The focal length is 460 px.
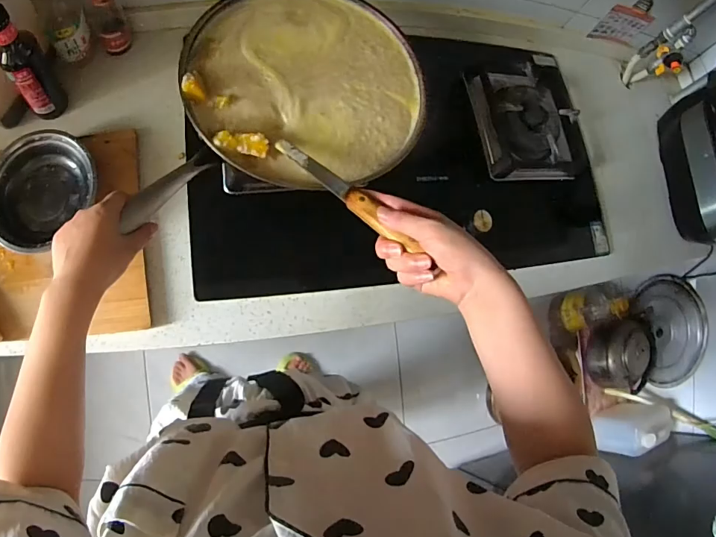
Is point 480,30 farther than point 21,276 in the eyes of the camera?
Yes

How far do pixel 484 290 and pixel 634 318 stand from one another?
44.64 inches

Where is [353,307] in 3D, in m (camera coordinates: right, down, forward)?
(-0.006, 0.056, 0.657)

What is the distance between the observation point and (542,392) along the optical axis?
1.190ft

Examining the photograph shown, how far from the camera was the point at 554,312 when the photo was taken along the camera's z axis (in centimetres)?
157.2

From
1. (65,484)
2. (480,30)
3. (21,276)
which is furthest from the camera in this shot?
(480,30)

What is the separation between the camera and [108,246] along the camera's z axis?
1.200 feet

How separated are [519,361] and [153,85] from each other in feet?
2.084

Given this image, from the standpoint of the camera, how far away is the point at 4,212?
0.495 meters

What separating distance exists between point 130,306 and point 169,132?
0.267 metres

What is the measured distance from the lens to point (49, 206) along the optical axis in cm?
53.2

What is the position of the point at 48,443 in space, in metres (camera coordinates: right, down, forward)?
(-0.232, 0.144, 0.278)

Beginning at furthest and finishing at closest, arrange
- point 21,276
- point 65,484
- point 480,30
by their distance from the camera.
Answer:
point 480,30 → point 21,276 → point 65,484

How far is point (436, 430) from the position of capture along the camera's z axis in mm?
1398

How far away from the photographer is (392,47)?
56.7 cm

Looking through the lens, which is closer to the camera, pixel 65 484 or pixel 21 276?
pixel 65 484

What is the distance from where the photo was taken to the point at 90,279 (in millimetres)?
337

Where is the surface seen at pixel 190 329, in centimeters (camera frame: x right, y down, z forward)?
(-22.3, 8.4, 58.6)

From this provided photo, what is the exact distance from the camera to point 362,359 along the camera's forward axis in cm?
137.1

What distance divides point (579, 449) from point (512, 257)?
0.440 metres

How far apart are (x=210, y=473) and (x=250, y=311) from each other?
1.085ft

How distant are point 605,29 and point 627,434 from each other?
3.265ft
